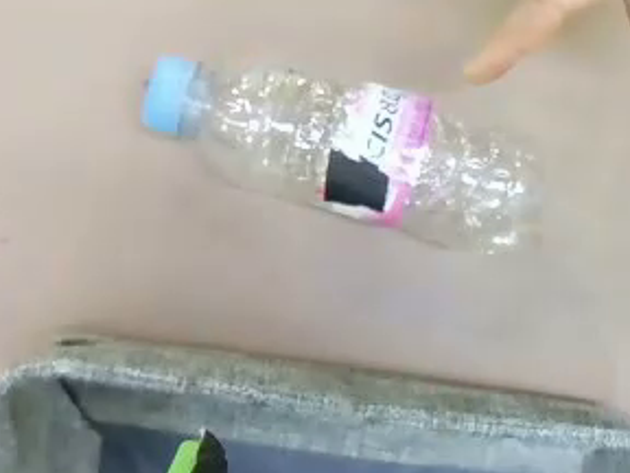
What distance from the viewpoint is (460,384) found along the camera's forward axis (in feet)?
1.22

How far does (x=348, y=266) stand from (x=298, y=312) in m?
0.03

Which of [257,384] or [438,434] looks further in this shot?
[438,434]

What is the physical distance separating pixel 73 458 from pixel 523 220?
0.24 meters

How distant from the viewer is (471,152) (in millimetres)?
348

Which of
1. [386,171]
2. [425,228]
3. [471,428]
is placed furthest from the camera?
[425,228]

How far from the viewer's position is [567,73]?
38.8 cm

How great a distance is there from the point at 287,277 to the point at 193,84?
10.0cm

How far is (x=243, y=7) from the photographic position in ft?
1.22

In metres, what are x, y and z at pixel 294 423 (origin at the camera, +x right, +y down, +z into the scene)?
(-0.010, 0.084, 0.353)

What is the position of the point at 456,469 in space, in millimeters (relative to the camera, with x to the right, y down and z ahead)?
(65, 110, 361)

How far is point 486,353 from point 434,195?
8.7 cm

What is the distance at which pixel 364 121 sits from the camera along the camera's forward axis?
321 mm

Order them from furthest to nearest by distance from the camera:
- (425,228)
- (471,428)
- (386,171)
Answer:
(425,228), (386,171), (471,428)

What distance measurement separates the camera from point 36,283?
352 millimetres

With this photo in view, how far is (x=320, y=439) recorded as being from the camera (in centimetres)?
35.5

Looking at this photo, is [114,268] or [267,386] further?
[114,268]

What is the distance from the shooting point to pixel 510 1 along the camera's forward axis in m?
0.39

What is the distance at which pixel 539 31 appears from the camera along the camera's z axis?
29.7 cm

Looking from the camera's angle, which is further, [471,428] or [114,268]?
[114,268]

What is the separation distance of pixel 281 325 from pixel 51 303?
0.350 feet

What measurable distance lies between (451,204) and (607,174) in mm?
98

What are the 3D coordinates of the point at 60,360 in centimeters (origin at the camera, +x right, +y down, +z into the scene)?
(-8.9, 4.2, 26.5)
